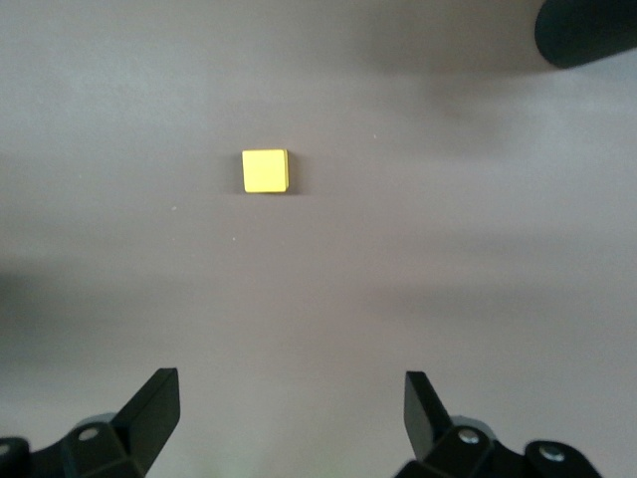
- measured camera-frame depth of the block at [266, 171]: 18.2 inches
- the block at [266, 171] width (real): 2.3 inches
